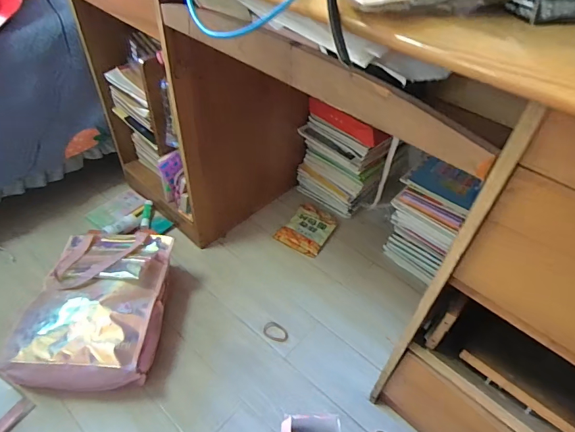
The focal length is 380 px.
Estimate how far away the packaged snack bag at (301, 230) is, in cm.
117.0
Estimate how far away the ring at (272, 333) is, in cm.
92.5
